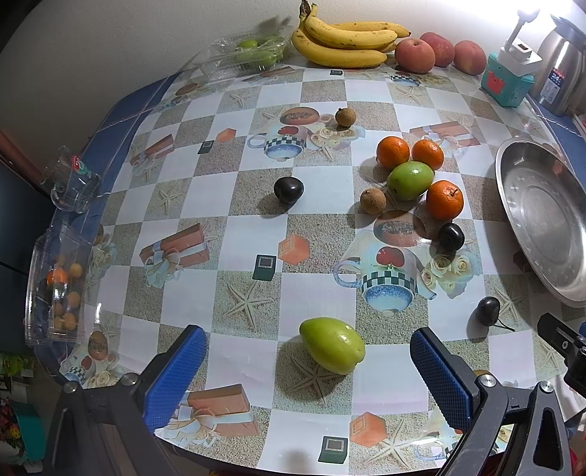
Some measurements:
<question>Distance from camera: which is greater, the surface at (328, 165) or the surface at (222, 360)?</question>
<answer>The surface at (328, 165).</answer>
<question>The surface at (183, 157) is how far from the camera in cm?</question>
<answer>Around 31.7 centimeters.</answer>
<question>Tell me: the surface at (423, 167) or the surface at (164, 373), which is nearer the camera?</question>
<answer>The surface at (164, 373).</answer>
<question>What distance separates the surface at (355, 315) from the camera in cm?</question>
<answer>Around 19.8 centimeters.</answer>
